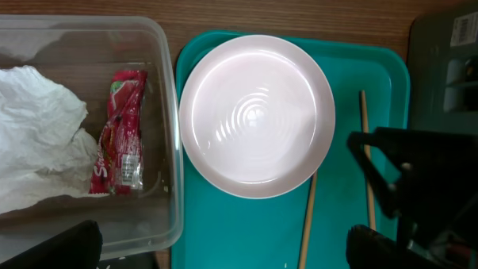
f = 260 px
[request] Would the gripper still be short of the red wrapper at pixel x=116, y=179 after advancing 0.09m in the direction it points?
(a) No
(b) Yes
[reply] (b)
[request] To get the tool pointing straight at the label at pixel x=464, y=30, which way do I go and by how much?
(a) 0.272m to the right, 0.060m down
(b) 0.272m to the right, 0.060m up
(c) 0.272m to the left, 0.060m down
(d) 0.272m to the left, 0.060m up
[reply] (b)
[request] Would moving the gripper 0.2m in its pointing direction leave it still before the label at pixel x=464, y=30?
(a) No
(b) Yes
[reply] (b)
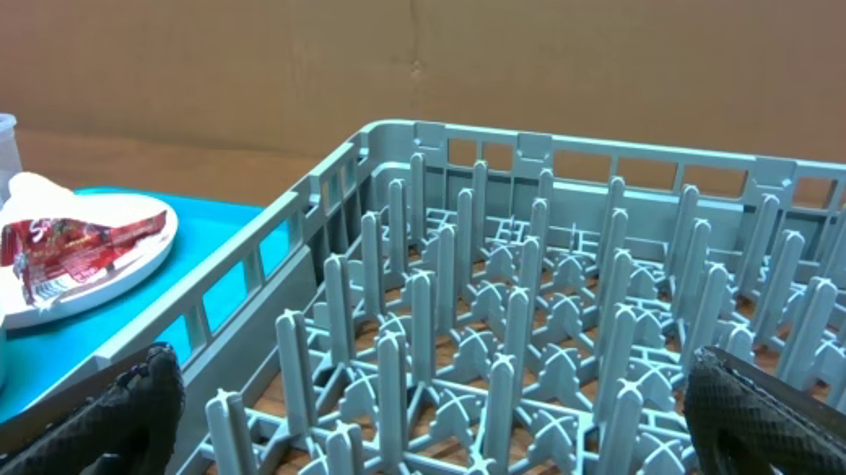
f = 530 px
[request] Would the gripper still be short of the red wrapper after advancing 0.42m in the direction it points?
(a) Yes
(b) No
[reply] (b)
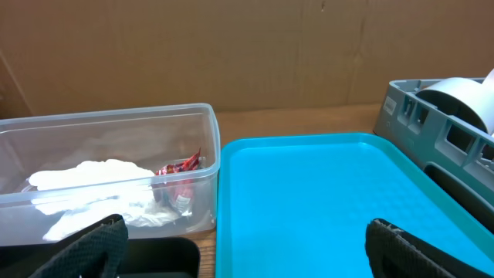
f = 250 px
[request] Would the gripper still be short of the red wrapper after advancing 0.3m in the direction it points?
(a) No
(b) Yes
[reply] (a)
